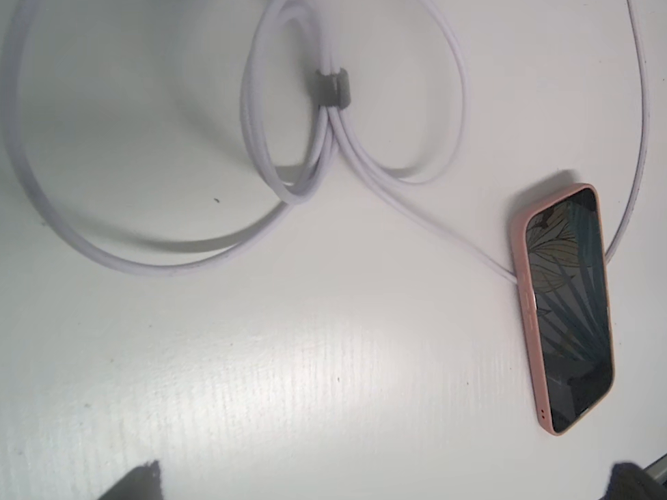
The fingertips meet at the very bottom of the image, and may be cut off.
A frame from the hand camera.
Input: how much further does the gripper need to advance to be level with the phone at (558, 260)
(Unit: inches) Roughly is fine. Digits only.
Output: 7
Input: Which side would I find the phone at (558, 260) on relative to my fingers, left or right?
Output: right
